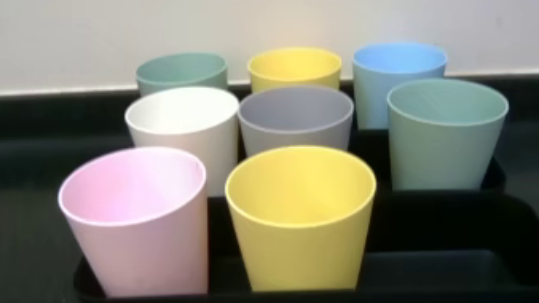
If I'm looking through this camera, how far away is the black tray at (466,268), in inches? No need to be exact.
13 in
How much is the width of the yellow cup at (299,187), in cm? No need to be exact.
6 cm
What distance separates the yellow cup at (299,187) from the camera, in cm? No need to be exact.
29 cm
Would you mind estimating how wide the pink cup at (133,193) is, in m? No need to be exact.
0.06 m
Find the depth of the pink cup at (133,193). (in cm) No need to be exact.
29 cm
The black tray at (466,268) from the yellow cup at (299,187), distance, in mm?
125 mm
